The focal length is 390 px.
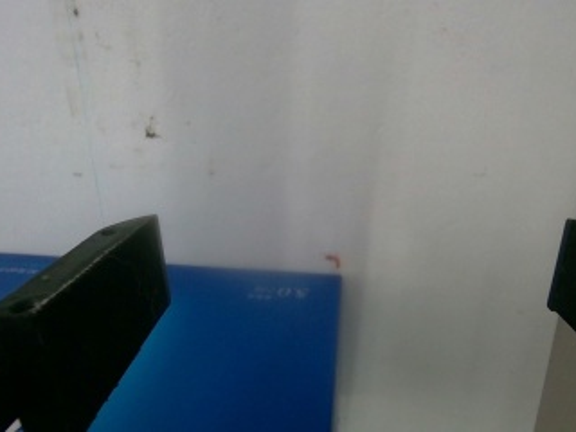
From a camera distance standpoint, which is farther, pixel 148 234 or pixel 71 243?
pixel 71 243

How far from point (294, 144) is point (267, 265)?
81 mm

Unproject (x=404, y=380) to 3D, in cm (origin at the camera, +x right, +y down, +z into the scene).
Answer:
(8.2, 11.6, 26.9)

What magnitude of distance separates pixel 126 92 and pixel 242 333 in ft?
0.515

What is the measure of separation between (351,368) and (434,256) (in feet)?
0.328

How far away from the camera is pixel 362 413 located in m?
0.282

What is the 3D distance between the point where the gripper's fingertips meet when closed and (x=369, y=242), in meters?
0.135

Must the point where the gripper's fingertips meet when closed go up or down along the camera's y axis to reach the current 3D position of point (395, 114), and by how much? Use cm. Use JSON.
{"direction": "up", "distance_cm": 6.6}

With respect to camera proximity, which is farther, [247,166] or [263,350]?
[247,166]

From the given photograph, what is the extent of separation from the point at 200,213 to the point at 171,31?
0.351 ft

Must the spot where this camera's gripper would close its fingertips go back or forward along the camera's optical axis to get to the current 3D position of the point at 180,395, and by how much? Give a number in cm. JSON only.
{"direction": "forward", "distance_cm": 4.3}

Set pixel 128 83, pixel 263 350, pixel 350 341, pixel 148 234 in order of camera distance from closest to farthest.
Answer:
pixel 148 234, pixel 263 350, pixel 128 83, pixel 350 341

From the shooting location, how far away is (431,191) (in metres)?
0.228

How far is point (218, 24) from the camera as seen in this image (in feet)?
0.721

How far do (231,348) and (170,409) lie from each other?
0.039 meters

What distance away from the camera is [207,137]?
240 millimetres

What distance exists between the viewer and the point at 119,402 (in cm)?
15.1

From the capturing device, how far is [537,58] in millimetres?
198

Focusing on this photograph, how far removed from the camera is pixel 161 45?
22.8 centimetres

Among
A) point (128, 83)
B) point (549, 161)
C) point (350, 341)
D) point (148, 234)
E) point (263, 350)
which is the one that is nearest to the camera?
point (148, 234)

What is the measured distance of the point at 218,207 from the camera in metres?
0.252

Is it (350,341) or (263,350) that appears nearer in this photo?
(263,350)

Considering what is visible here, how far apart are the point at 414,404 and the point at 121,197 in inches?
9.73

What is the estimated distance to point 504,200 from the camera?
0.222 m

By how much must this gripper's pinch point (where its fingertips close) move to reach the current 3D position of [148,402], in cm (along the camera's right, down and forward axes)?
(-7.1, 6.3, 3.9)

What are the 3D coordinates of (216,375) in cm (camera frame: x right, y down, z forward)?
(-2.9, 6.6, 16.5)

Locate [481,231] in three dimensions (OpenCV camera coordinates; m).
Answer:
(0.118, 0.009, 0.230)
